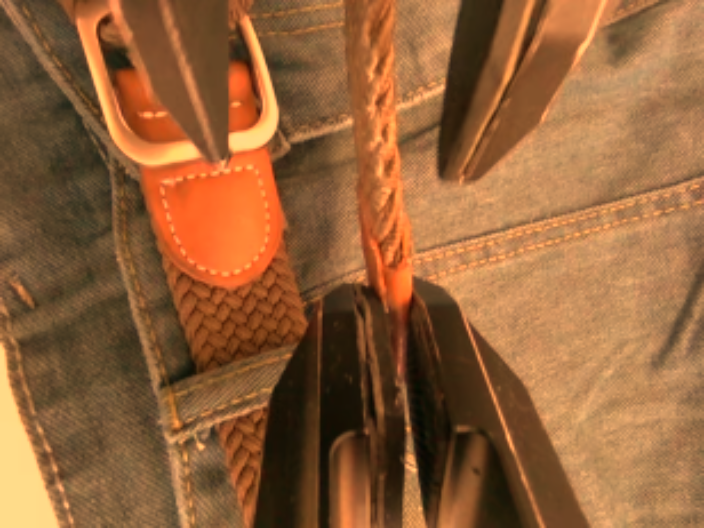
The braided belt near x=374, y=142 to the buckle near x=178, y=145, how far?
5.8 centimeters
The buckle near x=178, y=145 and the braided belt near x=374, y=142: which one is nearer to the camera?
the braided belt
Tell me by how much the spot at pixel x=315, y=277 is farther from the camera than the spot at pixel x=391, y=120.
5.8 centimeters
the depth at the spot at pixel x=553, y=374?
15.9 centimeters
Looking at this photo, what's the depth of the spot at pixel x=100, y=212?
11.5 centimeters
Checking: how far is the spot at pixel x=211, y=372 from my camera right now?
10.9 centimeters
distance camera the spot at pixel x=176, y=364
11.0 centimeters
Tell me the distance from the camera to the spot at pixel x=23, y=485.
10.1 centimeters
